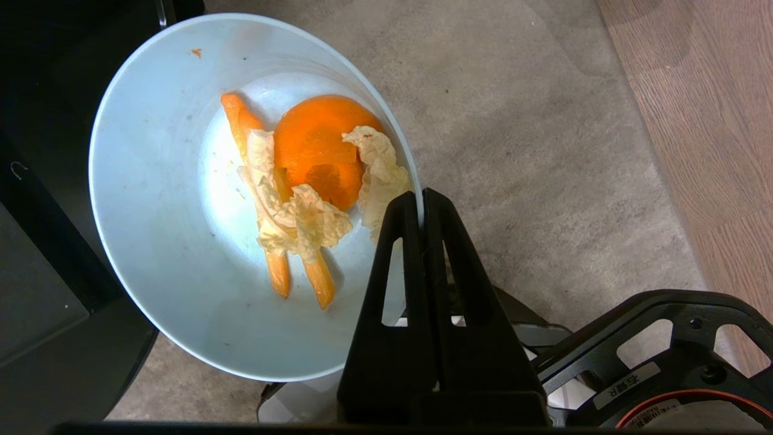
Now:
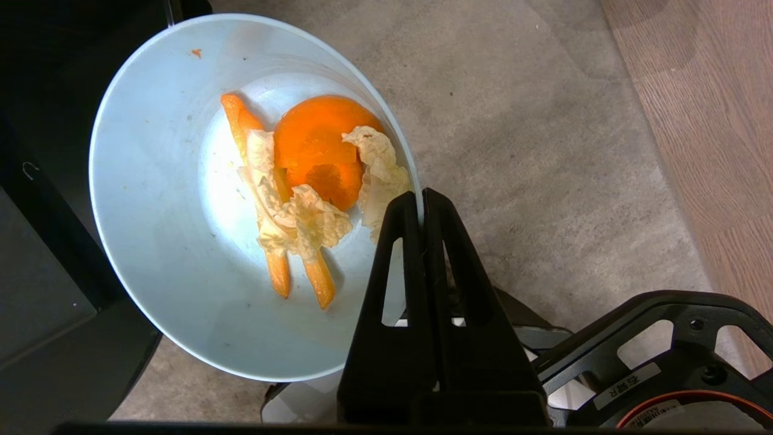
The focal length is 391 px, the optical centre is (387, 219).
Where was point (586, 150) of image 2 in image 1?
[582, 147]
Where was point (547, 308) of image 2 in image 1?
[543, 305]
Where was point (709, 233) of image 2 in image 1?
[703, 229]
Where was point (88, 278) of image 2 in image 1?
[80, 279]
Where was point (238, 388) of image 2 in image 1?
[233, 387]
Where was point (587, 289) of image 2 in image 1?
[583, 285]
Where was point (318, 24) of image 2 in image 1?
[312, 20]
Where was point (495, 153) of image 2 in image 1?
[491, 150]
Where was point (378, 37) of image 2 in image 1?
[373, 33]
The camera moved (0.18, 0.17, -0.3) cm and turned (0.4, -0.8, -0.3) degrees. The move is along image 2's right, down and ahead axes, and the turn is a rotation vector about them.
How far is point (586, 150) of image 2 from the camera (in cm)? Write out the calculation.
Same point in image 1: (582, 147)
Lens distortion: small
With the camera's turn undone = (582, 147) rotated by (-0.4, 0.8, 0.3) degrees = (589, 150)
Disparity in x = 589 - 586 = 3 px, too small to triangulate
Depth by eye ≈ 69.1 cm
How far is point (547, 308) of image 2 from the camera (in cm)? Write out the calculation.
Same point in image 1: (543, 305)
Lens distortion: small
With the camera's turn undone = (543, 305) rotated by (-0.4, 0.8, 0.3) degrees = (549, 309)
Disparity in x = 549 - 547 = 2 px, too small to triangulate
Depth by eye ≈ 77.4 cm
